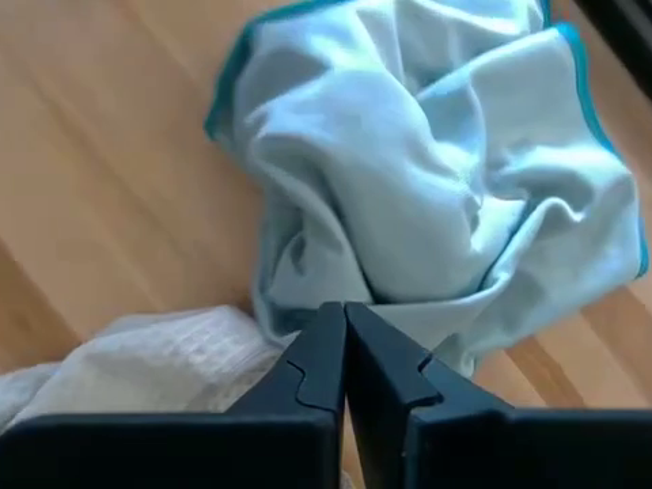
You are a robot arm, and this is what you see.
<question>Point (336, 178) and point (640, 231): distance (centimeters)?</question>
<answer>It's about 16.9 centimeters.</answer>
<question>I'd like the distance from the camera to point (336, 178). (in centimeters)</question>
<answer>Its depth is about 16.2 centimeters.</answer>
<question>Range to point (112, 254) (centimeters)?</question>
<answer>Around 23.1 centimeters.</answer>
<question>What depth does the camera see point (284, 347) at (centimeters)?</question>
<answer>Roughly 19.6 centimeters.</answer>
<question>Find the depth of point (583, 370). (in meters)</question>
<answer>Depth: 0.241 meters.</answer>
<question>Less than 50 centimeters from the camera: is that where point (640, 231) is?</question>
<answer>Yes</answer>
